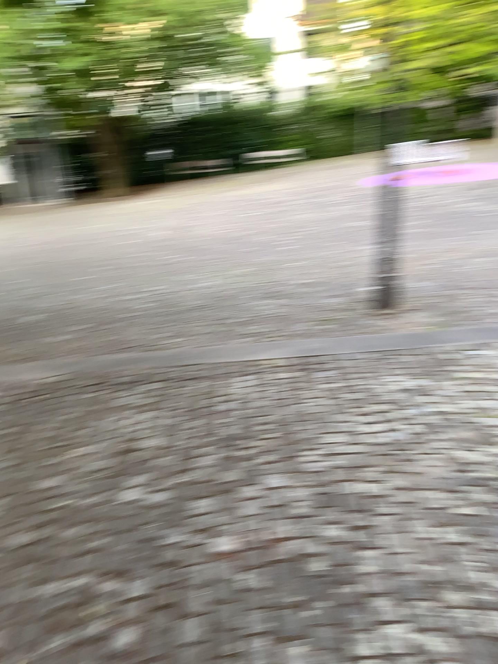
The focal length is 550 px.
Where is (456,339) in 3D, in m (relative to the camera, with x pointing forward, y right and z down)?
(3.97, 1.48, 0.07)

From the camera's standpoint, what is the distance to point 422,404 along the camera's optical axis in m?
3.07

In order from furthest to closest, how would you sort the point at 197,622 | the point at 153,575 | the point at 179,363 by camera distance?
the point at 179,363 > the point at 153,575 > the point at 197,622

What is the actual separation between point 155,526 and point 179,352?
83.4 inches

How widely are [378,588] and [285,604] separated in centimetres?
32

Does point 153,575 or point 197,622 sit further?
point 153,575

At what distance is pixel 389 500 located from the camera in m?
2.30

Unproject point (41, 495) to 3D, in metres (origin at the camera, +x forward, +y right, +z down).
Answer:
(2.52, -0.95, 0.76)

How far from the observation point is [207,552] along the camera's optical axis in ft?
6.86

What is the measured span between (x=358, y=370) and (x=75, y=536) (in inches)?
81.6

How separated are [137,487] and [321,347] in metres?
2.01

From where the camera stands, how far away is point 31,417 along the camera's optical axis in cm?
330

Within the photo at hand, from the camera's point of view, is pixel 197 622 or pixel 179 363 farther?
pixel 179 363

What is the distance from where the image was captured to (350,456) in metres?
2.66

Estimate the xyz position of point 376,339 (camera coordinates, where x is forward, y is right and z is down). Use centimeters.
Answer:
(419, 96, 7)

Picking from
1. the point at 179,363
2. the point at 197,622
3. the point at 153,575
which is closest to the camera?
the point at 197,622

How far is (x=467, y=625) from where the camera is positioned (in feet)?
5.54

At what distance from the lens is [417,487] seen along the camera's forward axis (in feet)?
7.76

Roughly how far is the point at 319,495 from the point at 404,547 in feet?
1.48

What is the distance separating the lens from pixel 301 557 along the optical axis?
203 cm

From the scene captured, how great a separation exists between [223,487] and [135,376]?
1551 millimetres

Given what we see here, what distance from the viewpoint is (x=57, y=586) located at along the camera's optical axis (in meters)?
1.98
